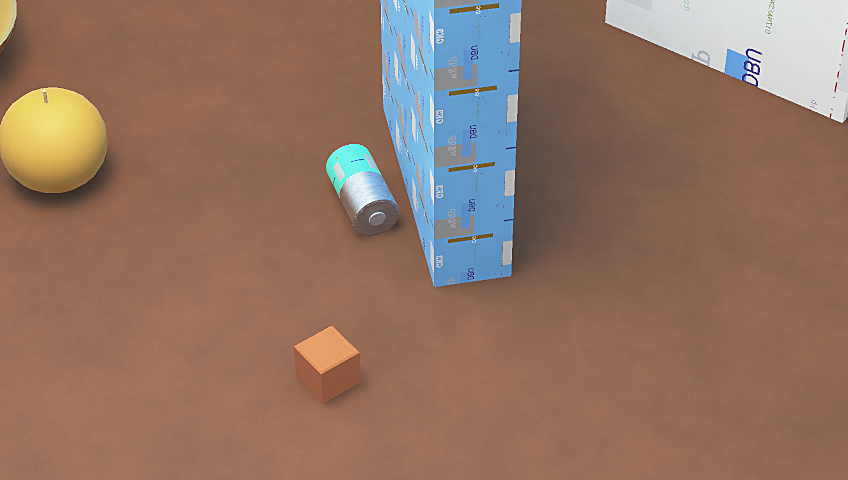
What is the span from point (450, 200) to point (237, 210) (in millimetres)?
182

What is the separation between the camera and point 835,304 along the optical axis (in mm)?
1284

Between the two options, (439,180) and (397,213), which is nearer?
(439,180)

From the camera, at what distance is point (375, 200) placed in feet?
4.301

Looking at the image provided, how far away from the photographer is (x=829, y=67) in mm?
1393

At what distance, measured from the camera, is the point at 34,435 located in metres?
1.206

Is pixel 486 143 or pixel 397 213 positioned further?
pixel 397 213

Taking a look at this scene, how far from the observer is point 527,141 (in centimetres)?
140.4

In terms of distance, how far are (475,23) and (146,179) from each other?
0.331 meters

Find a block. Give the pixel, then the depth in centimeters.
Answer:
(327,364), 120.8 centimeters

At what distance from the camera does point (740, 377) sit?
1.238 m

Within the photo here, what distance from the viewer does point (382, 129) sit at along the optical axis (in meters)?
1.414

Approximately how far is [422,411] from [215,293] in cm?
17.3

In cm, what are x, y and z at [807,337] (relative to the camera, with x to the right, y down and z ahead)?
(24.9, 6.3, 126.3)

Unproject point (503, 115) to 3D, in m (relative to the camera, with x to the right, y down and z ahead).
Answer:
(0.049, -0.077, 1.204)

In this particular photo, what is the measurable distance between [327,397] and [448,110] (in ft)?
0.642

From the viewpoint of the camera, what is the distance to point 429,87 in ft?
3.921
